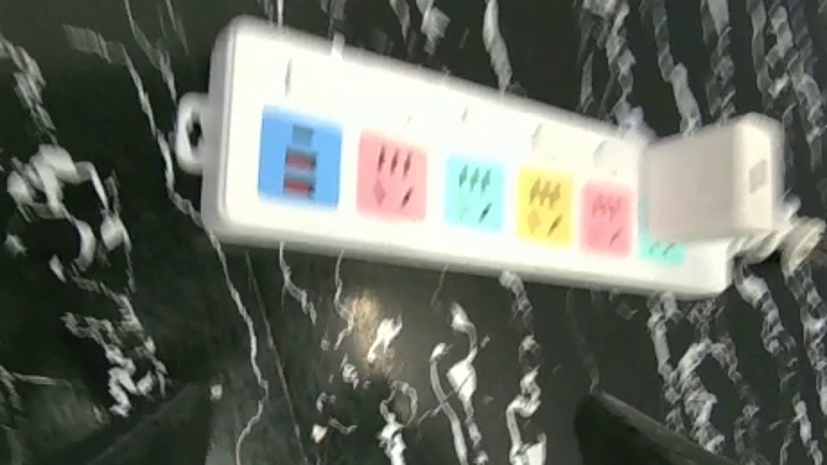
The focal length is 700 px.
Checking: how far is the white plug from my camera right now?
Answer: The white plug lies at roughly 13.2 inches from the camera.
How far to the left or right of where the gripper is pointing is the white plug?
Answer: Measured left/right from the fingertips, the white plug sits 5.9 inches right.
